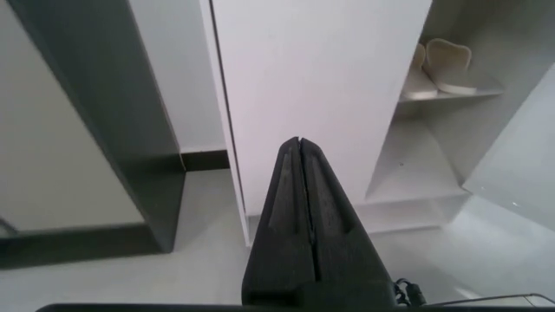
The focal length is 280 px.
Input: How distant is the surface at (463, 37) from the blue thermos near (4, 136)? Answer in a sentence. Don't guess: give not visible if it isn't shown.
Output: not visible
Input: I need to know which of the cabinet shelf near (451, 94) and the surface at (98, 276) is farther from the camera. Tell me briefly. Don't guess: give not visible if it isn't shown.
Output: Farther: the surface at (98, 276)
